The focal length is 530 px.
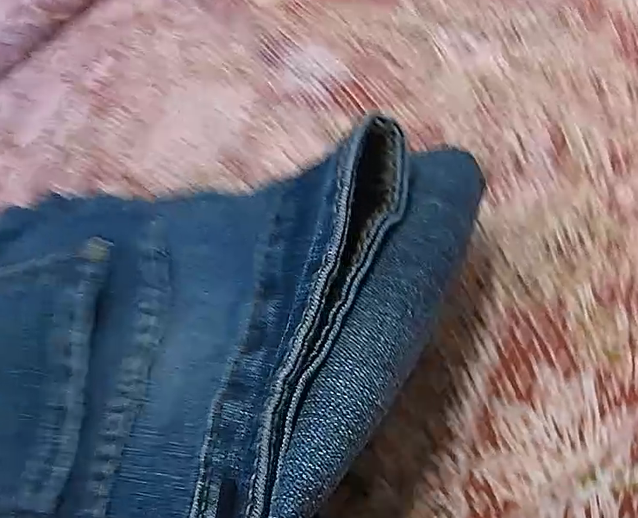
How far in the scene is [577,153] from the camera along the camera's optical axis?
0.18 m

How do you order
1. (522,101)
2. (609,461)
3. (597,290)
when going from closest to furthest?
1. (609,461)
2. (597,290)
3. (522,101)

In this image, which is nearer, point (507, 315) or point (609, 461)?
point (609, 461)

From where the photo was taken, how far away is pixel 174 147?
30.9 centimetres

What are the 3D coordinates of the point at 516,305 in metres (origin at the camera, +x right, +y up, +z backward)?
(0.063, -0.013, -0.162)

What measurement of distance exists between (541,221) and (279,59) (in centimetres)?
20.4

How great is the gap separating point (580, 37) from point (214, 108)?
21.1 cm

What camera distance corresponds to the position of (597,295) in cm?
15.2

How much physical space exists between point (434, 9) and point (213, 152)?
151 millimetres

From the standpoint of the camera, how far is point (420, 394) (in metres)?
0.16

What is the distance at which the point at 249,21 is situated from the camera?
1.212 feet

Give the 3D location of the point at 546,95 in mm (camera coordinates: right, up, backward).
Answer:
(97, 74, -208)

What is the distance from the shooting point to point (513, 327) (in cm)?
15.8

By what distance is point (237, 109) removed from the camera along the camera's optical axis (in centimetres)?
30.2

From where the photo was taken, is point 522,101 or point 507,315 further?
point 522,101

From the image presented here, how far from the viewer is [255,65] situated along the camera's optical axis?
0.32 meters

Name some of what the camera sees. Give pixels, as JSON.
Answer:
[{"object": "jeans", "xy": [180, 353]}]

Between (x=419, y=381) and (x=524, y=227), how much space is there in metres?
0.07
